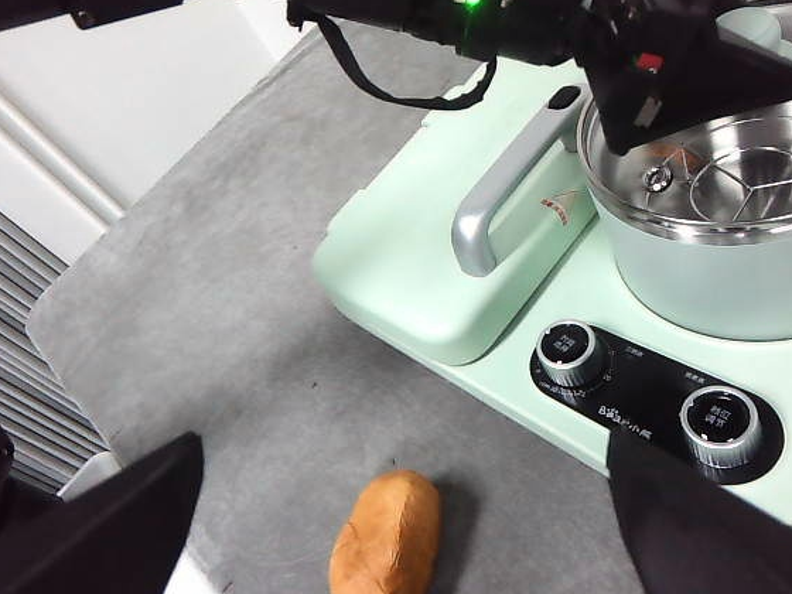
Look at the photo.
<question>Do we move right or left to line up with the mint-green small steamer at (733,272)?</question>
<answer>Right</answer>
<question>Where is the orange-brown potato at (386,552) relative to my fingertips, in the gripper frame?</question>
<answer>Left by 1.0 centimeters, then down by 19.0 centimeters, then forward by 17.8 centimeters</answer>
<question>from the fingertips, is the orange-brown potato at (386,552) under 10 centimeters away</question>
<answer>Nope</answer>
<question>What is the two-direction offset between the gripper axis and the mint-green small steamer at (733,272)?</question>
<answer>Right by 14.8 centimeters, then down by 2.2 centimeters</answer>
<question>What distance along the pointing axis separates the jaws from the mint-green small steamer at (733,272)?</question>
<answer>16.9 centimeters</answer>
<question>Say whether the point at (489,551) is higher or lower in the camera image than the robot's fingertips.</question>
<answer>Lower</answer>
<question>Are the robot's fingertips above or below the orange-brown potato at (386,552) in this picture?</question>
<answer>Above</answer>
